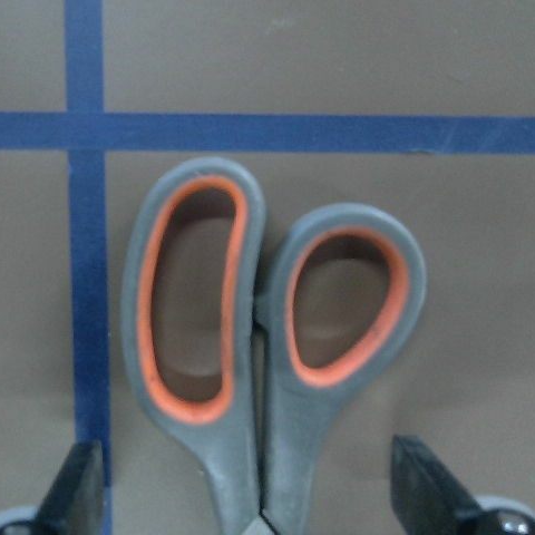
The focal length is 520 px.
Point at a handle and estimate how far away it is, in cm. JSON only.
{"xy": [305, 396], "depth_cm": 13.5}
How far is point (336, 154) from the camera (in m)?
0.141
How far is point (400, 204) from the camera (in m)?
0.143
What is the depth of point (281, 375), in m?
0.135
